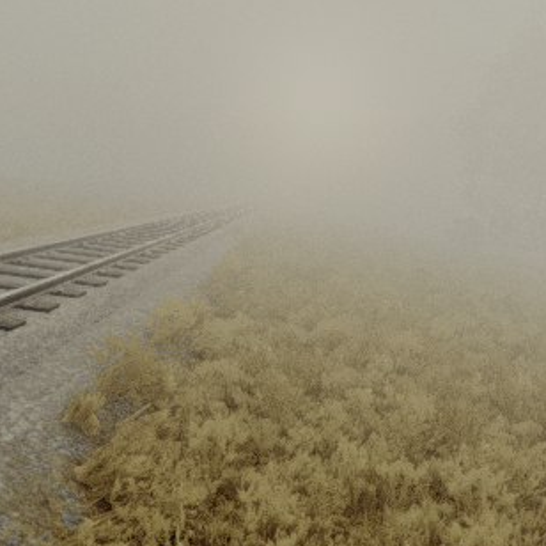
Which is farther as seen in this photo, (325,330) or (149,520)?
(325,330)

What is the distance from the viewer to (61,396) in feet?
19.4

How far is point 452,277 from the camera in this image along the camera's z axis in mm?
21856

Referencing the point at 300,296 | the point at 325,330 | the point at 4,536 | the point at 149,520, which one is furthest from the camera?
the point at 300,296

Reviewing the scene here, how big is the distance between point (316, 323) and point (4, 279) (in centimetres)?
544

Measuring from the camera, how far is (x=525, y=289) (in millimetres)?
21271

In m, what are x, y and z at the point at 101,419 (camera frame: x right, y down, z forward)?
(-1.62, 1.44, 5.72)

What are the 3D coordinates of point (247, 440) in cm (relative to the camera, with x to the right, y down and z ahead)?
(-23, 170, 569)

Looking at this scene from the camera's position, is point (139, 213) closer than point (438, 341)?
No

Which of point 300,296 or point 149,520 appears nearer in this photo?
point 149,520

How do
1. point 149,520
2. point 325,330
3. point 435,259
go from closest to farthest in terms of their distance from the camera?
point 149,520 → point 325,330 → point 435,259

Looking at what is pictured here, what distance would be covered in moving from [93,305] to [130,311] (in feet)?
2.09

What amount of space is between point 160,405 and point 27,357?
1646 millimetres

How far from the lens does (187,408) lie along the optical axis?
21.6 ft

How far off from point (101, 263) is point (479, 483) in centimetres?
901

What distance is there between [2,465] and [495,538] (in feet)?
12.2

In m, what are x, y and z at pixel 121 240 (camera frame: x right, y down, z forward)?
(-4.20, -0.87, 17.13)

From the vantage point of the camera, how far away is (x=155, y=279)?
12640 mm

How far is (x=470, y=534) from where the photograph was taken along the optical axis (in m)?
3.85

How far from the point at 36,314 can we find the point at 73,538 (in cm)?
473

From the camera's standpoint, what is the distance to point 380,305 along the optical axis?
13.1 meters
